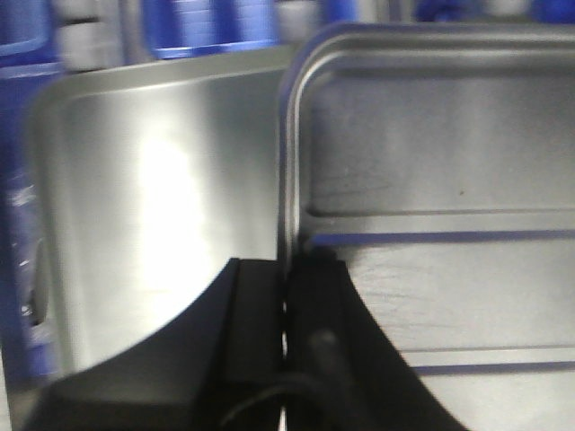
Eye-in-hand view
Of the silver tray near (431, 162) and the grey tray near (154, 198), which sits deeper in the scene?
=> the grey tray
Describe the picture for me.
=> A wrist camera looks past a dark gripper at shallow grey metal trays, with blurry blue objects along the top and left edges.
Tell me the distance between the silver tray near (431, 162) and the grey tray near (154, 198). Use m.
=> approximately 0.202 metres
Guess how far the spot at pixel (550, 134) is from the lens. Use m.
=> approximately 0.127 metres
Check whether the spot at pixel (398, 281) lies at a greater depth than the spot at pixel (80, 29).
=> no
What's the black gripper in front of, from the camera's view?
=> grey metal trays
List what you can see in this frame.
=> grey metal trays, blue objects, black gripper
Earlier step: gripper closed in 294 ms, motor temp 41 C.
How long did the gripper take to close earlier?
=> It took 294 ms to close.
